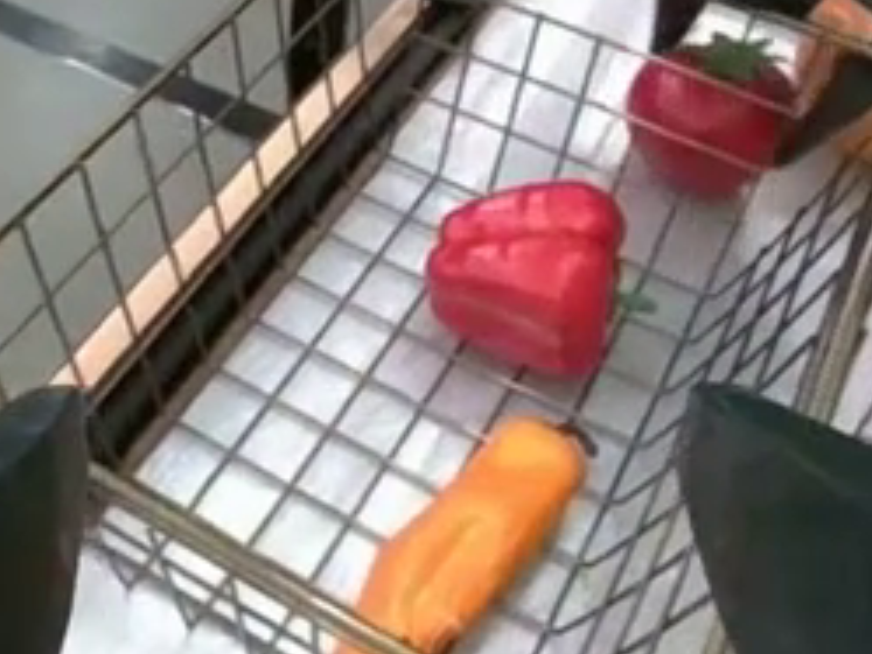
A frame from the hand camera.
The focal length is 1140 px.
**Any idea how wide the red pepper is?**
71 mm

**depth of the orange carrot**
355 mm

**Give the depth of the red pepper relative to the camera.**
416 mm

